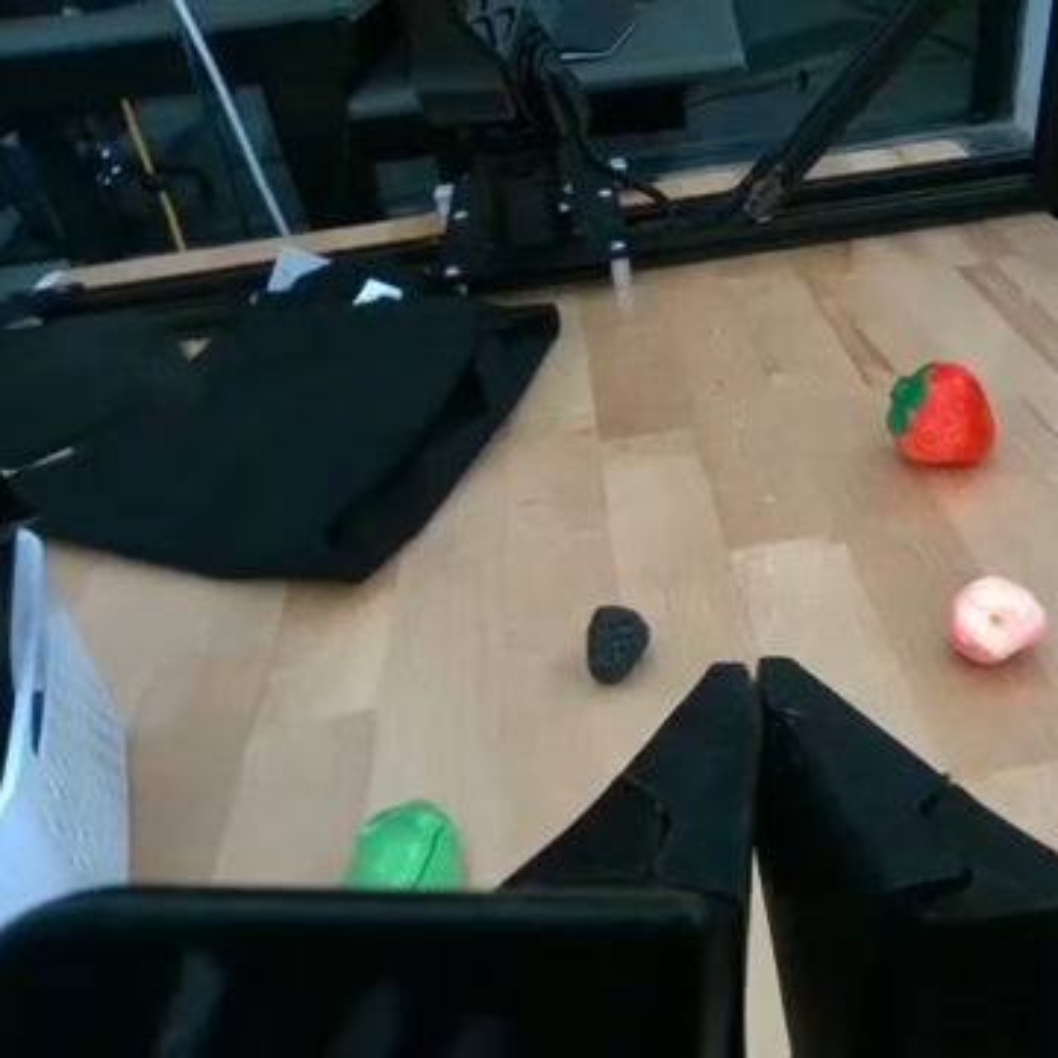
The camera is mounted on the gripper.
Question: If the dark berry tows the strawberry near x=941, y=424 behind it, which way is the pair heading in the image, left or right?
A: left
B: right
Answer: A: left

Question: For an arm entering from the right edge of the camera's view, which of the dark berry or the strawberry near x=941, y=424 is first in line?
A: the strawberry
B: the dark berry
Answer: A: the strawberry

